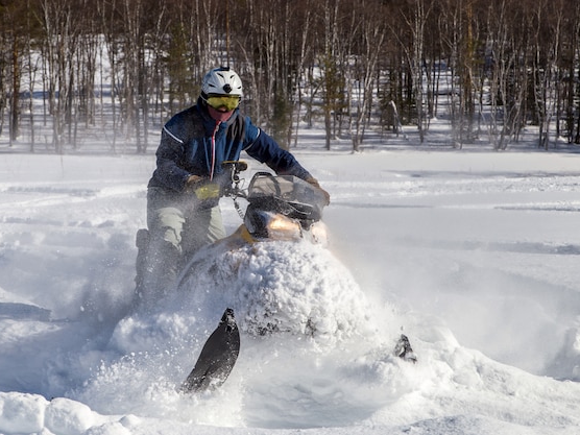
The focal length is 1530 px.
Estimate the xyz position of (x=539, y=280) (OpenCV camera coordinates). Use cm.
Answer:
(231, 58, 1420)

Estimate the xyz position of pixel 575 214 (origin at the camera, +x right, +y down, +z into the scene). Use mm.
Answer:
(5155, -57, 27703)

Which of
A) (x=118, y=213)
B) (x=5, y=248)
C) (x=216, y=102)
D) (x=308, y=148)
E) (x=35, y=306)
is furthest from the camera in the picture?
(x=308, y=148)

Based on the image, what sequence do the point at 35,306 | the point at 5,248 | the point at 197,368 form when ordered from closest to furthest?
the point at 197,368 → the point at 35,306 → the point at 5,248

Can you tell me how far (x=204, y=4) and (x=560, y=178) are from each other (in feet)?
109

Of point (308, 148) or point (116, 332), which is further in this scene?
point (308, 148)

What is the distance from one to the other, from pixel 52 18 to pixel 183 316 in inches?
2863

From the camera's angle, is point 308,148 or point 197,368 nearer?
point 197,368

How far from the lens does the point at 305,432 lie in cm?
646

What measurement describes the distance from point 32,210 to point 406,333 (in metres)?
18.8

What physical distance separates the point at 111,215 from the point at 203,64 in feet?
158

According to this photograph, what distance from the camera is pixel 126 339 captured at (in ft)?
25.9

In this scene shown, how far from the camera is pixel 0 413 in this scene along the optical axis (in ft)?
20.3

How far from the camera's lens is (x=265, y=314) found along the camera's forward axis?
24.3ft

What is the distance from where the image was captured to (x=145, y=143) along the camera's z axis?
73812 mm

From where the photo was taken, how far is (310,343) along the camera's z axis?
7.41 meters

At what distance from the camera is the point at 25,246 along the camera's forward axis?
60.9ft

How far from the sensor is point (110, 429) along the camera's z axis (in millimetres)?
5910

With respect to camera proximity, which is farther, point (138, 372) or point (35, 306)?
point (35, 306)

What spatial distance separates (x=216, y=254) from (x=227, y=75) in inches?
76.4

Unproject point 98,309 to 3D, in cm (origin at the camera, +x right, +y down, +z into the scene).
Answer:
(-148, 71, 1182)

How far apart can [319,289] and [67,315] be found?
17.1 ft

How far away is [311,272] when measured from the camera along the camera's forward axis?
760cm
